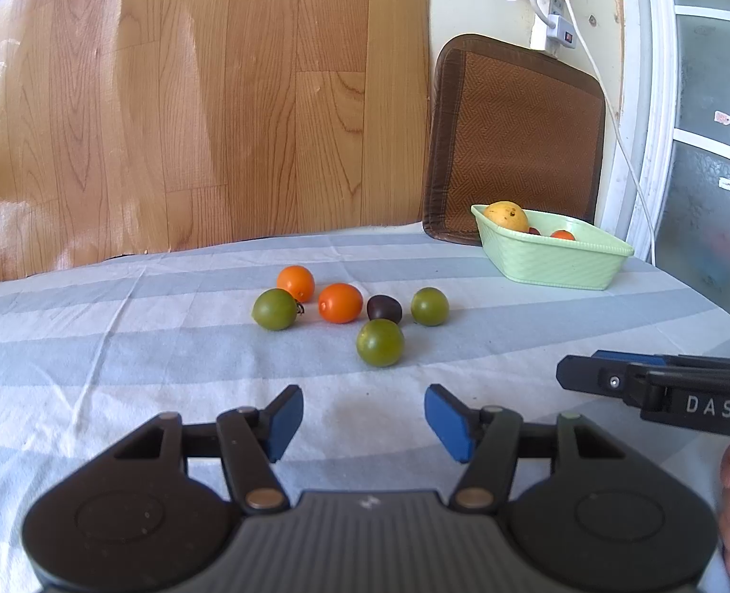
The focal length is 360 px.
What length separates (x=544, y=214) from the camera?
0.451m

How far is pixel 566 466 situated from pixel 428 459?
101 mm

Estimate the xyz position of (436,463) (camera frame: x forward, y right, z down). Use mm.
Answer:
(151, 33, 78)

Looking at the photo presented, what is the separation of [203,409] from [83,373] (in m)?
0.107

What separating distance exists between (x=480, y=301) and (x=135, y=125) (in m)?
0.461

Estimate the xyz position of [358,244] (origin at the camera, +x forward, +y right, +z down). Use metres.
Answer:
(0.439, -0.008, -0.064)

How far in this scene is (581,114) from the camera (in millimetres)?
481

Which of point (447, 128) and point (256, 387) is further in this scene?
point (447, 128)

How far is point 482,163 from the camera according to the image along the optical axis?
486 mm

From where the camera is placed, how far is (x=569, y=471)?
0.059m

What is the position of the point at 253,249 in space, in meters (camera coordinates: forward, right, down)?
(0.419, -0.137, -0.058)

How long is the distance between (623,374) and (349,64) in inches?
17.64

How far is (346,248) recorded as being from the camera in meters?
0.421

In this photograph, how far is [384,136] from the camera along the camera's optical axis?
449 millimetres

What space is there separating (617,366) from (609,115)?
2.155 feet

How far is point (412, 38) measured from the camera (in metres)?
0.387

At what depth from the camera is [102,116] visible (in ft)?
1.068

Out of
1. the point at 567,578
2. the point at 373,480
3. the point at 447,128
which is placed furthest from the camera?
the point at 447,128

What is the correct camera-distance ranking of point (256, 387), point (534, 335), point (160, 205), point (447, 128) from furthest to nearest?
1. point (447, 128)
2. point (160, 205)
3. point (534, 335)
4. point (256, 387)

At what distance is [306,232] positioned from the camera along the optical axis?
1.596 ft

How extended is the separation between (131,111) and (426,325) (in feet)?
1.451

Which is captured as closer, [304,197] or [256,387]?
[256,387]

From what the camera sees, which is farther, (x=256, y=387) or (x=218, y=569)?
(x=256, y=387)
